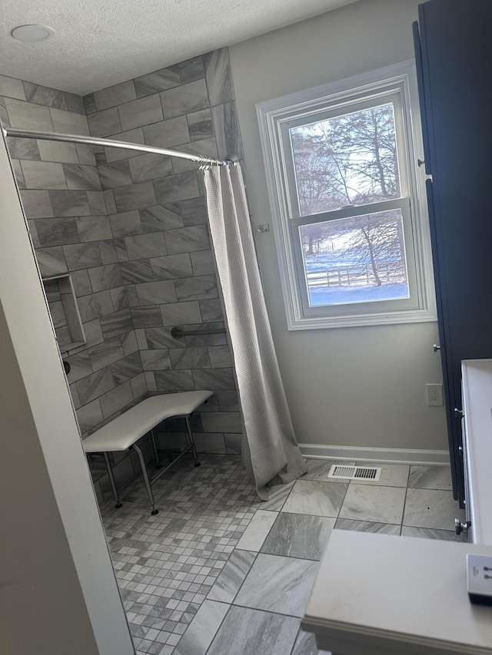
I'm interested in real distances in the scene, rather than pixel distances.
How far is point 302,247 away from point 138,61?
1.37 m

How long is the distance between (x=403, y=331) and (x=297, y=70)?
59.8 inches

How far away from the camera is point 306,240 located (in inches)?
108

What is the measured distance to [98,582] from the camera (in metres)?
1.28

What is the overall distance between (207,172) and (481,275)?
1.42m

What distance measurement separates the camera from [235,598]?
1.93m

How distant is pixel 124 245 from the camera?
3119 millimetres

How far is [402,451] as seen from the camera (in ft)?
8.95

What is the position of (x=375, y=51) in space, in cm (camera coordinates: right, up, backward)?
(64, 137, -231)

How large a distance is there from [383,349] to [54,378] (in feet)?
6.34

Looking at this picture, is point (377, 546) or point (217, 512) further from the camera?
point (217, 512)

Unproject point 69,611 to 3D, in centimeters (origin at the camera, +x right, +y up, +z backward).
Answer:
(-47, -76, -125)

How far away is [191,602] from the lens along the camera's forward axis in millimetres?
1964

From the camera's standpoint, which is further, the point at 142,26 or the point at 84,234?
the point at 84,234

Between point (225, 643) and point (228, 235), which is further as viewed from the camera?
point (228, 235)

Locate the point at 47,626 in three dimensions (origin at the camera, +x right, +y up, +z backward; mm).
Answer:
(-549, -826, -1289)

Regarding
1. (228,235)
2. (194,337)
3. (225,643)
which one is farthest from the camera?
(194,337)

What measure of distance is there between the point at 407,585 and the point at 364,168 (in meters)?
2.23

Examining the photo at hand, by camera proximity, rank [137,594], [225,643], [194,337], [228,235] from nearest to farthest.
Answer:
[225,643]
[137,594]
[228,235]
[194,337]

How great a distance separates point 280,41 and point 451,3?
1049 mm

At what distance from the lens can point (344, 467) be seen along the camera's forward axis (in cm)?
280

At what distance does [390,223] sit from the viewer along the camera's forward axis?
2527 millimetres

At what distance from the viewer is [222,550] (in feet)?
7.39
